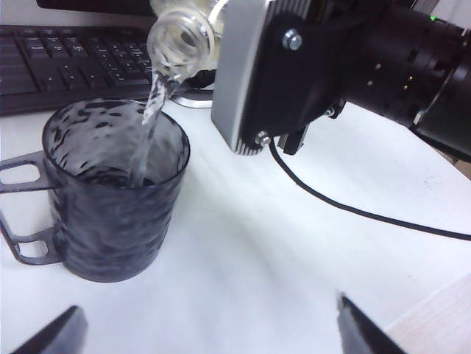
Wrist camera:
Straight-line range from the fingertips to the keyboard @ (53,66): 32.1 cm.
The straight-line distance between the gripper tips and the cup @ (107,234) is 9.8 cm.
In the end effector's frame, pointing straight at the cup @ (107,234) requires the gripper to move down.
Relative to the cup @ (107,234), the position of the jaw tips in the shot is lower.
